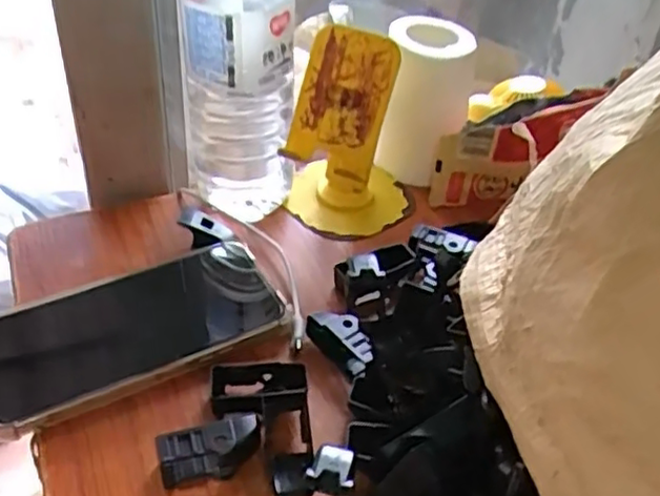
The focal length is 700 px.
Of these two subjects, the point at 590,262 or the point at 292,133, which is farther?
the point at 292,133

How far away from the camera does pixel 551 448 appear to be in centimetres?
23.5

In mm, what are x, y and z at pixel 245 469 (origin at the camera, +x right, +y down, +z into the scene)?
(-42, 109, 343)

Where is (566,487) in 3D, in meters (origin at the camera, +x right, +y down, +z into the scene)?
(0.076, 0.077, 0.225)

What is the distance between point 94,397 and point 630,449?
25.8cm

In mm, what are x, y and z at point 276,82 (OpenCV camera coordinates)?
(-33, -104, 439)

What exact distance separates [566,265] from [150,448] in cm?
22.2

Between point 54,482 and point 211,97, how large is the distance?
249mm

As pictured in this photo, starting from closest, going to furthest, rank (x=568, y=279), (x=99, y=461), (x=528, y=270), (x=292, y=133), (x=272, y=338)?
(x=568, y=279) < (x=528, y=270) < (x=99, y=461) < (x=272, y=338) < (x=292, y=133)

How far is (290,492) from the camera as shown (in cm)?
33.0

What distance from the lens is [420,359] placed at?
1.217 ft

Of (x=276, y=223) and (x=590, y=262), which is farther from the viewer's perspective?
(x=276, y=223)

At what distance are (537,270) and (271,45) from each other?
0.792ft

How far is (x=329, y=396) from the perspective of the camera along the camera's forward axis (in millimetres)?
385

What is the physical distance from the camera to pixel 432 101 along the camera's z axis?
1.730 ft

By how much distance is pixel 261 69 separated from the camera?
1.399 ft

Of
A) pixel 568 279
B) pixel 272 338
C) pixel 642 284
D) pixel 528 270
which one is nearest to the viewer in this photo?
pixel 642 284

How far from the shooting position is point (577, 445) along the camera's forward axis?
0.220 metres

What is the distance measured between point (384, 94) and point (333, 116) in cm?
3.6

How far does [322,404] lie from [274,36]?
0.708 ft

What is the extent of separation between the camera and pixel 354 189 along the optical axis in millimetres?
512

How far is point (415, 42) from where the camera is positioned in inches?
19.66

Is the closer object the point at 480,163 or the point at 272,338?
the point at 272,338
